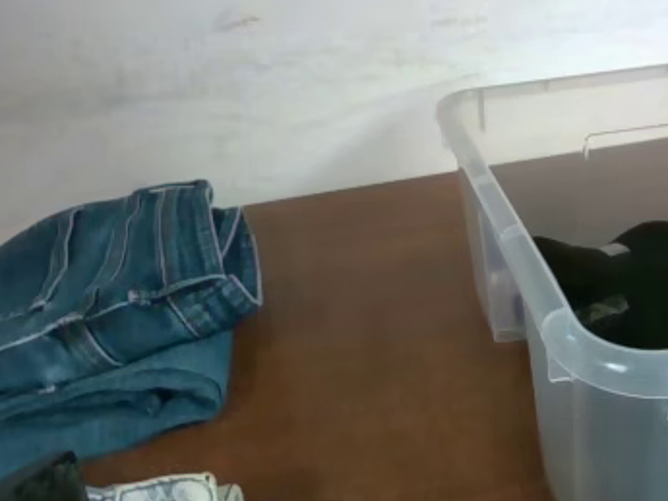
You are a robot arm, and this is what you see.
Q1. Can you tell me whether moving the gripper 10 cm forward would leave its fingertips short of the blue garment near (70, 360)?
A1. Yes.

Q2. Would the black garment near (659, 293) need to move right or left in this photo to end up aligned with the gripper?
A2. Left.

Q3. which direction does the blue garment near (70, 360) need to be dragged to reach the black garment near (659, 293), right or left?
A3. Right.

